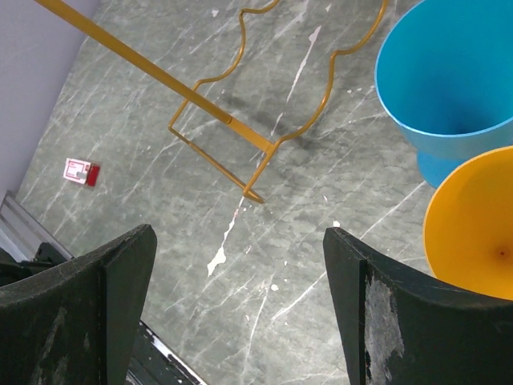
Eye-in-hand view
Question: If this photo were flipped upside down, would the blue cup at (471, 55) appear below the yellow cup at (504, 224)?
Answer: Yes

Question: Moving sideways at a steady speed, the blue cup at (471, 55) would exit the picture quickest by heading which way, right or left?
Answer: Right

